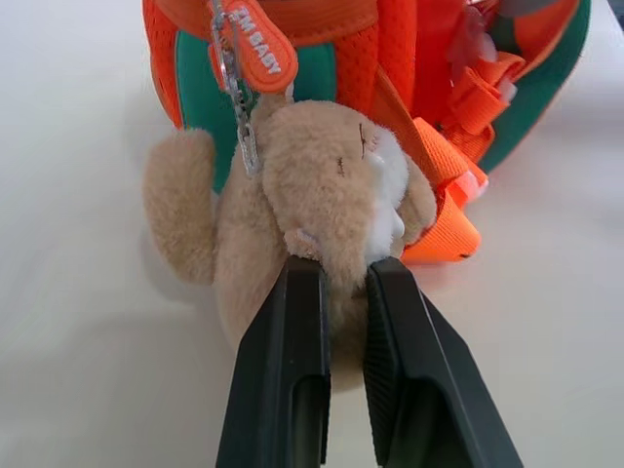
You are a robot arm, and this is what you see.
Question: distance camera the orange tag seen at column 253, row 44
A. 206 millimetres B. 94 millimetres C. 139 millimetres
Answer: B

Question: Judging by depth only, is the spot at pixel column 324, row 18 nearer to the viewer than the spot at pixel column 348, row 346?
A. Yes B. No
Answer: B

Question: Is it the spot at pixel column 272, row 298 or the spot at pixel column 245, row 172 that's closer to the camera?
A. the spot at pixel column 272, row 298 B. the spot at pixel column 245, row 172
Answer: A

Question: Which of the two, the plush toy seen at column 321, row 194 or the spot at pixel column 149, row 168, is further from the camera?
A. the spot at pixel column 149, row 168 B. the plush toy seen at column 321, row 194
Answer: A

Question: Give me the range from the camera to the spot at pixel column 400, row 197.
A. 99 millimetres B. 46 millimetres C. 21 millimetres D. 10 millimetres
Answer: A

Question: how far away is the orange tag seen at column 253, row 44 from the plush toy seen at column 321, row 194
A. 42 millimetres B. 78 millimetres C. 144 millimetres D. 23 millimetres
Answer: A

